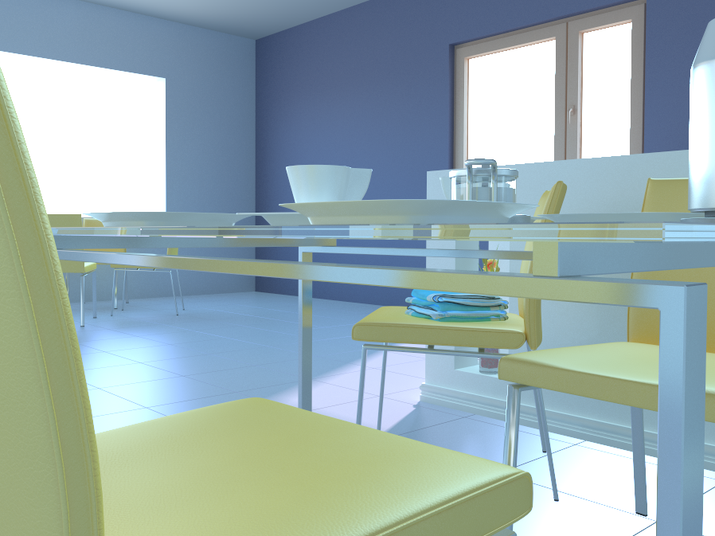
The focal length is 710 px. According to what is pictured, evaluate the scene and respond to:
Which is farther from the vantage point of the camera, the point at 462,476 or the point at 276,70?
the point at 276,70

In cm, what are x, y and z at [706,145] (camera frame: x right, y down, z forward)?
(36, -13, 74)

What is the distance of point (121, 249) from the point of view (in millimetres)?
5738

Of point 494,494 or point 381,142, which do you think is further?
point 381,142

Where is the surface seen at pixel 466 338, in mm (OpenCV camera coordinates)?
(243, 157, 1577)

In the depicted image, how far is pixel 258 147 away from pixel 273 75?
0.72 meters

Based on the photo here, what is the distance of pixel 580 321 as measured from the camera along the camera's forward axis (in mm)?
2034

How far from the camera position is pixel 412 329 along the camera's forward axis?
159 centimetres

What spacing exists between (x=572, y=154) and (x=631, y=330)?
331 centimetres

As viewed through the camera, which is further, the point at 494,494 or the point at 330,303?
the point at 330,303

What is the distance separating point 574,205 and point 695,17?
2.53 meters

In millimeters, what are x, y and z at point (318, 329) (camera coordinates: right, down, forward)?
(-236, 373, 4309)

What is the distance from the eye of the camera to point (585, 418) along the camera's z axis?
202cm

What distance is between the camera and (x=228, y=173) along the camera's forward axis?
268 inches

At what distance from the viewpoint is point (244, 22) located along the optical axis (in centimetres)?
637

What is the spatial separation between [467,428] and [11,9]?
16.7ft

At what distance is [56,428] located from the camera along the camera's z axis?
0.34m

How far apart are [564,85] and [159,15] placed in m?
3.64

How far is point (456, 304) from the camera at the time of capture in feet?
5.43

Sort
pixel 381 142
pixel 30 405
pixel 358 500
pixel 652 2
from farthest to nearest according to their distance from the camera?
pixel 381 142, pixel 652 2, pixel 358 500, pixel 30 405

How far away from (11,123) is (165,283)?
6283 millimetres

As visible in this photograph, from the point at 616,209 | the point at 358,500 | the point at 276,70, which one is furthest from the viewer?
the point at 276,70

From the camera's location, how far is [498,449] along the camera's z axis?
76.0 inches
